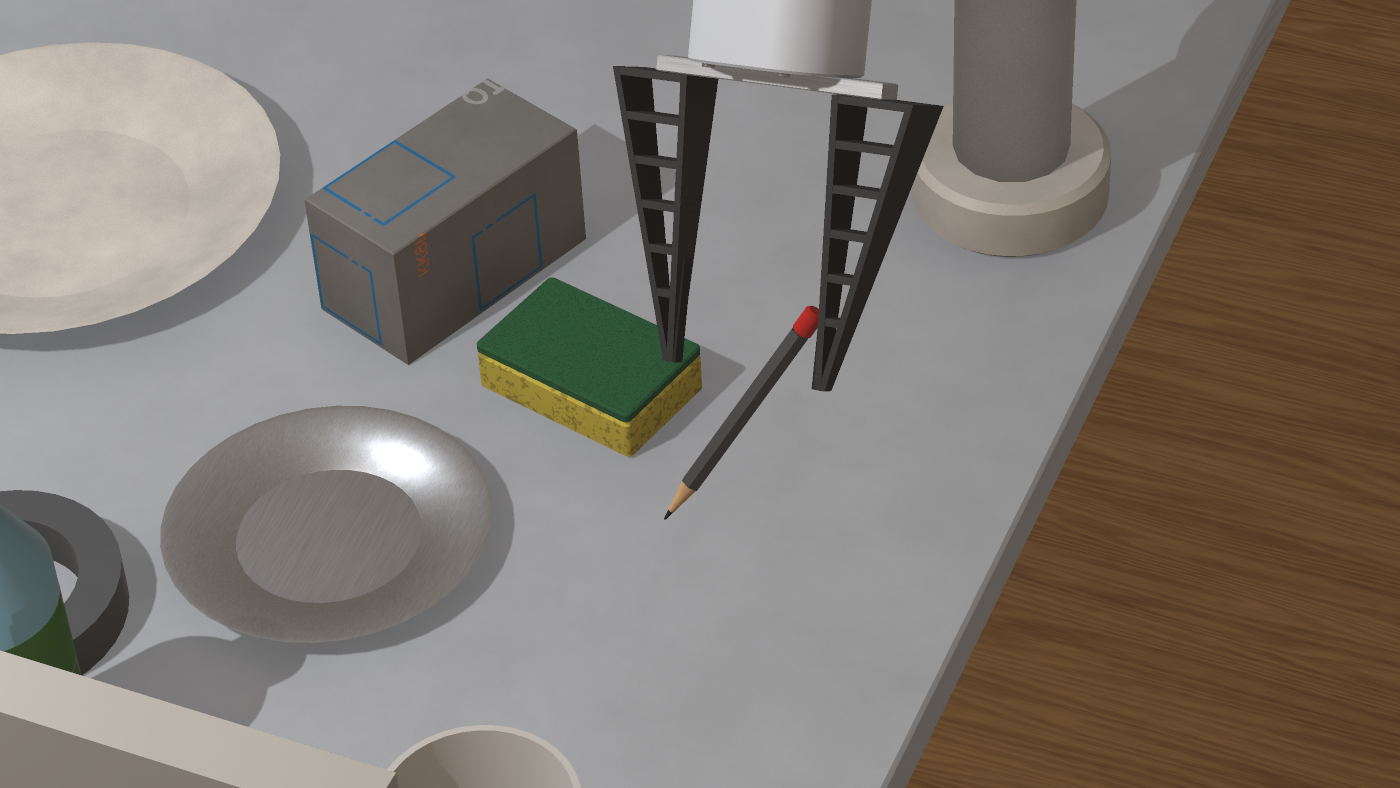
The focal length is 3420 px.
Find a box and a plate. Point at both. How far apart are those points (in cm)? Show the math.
Box: at (446, 220), depth ~ 167.7 cm
Plate: at (326, 524), depth ~ 162.4 cm
Difference in the image plane ~ 15.6 cm
Depth difference = 167.7 - 162.4 = 5.3 cm
Straight-line distance = sqrt(difference in the image plane**2 + depth difference**2) = sqrt(15.6**2 + 5.3**2) = 16.5 cm
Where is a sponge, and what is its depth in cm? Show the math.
Location: (587, 366)
Edge pixels: (500, 321), (680, 409)
Span in pixels = sqrt((680 - 500)**2 + (409 - 321)**2) = 200 px
True span ~ 10.0 cm
Distance = focal length * true span / span in pixels = 3420 * 10.0 / 200 = 171.0 cm
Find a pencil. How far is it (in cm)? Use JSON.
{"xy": [746, 406], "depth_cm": 126.6}
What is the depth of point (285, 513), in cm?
163.1
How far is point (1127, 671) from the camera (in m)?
2.701
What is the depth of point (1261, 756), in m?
2.632
